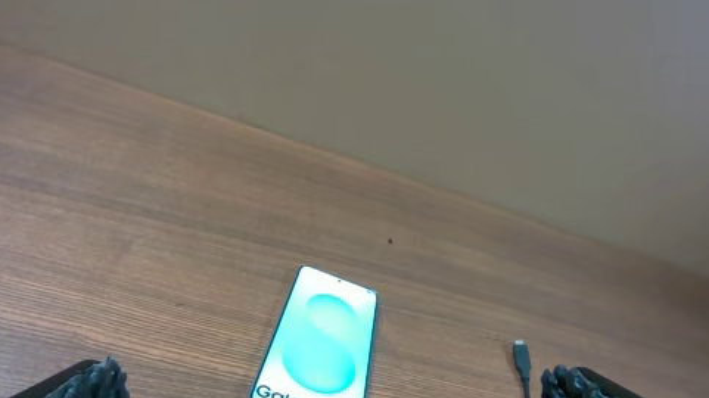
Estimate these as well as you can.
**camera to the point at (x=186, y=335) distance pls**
The camera is 295mm from the point at (x=186, y=335).

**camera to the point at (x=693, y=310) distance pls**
The camera is 643mm from the point at (x=693, y=310).

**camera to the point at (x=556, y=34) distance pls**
The camera is 572mm from the point at (x=556, y=34).

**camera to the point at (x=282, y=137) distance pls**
The camera is 607mm from the point at (x=282, y=137).

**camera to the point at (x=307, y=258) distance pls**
The camera is 413mm from the point at (x=307, y=258).

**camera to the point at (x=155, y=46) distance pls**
The camera is 553mm from the point at (x=155, y=46).

